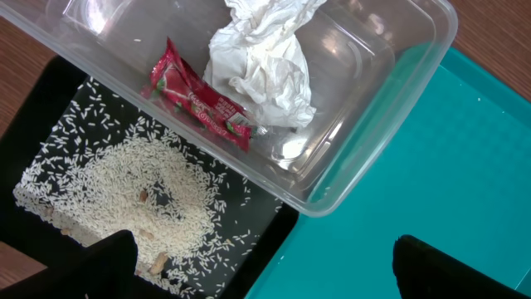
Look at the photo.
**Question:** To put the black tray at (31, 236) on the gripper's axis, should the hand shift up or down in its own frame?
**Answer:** down

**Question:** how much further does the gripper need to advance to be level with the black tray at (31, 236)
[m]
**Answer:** 0.145m

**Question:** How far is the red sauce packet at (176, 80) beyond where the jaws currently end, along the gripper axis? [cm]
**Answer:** 18.3cm

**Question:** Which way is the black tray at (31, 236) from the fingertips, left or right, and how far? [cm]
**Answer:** left by 25.1cm

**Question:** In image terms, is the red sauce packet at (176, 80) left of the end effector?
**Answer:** yep

